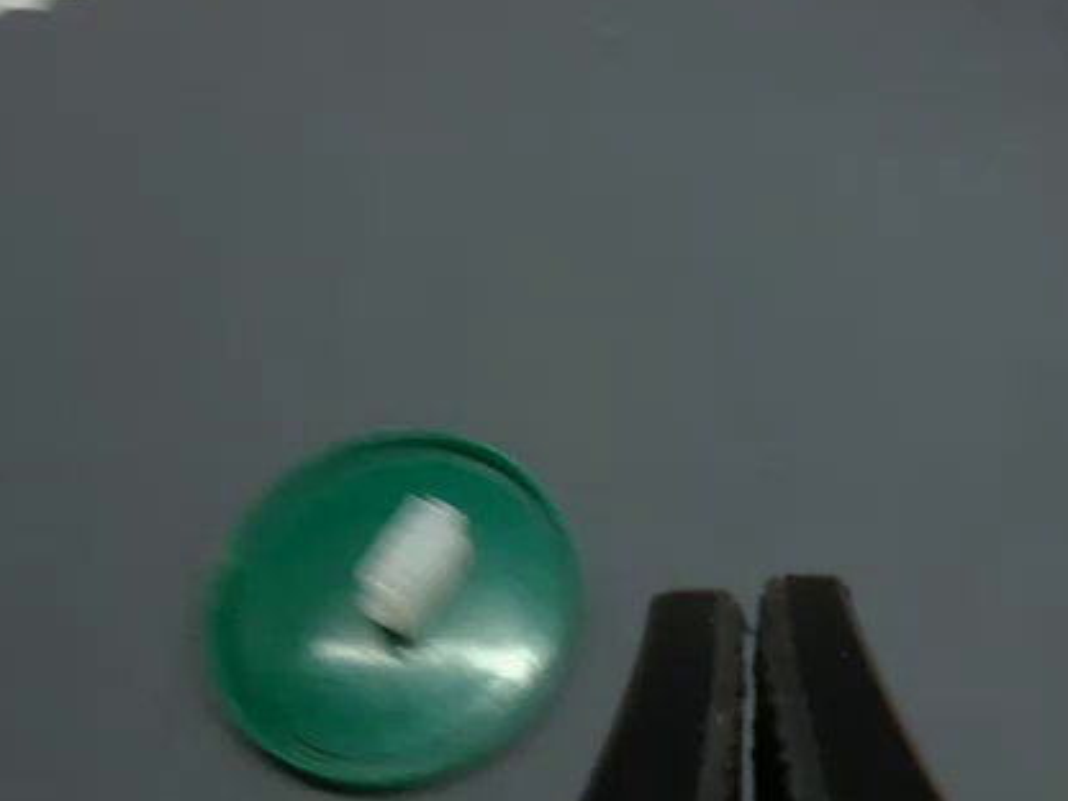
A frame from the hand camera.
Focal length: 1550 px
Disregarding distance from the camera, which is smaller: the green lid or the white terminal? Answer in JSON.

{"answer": "white terminal"}

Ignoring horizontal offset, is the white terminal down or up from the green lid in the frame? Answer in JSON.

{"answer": "up"}

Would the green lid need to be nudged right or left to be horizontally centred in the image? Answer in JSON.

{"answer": "right"}

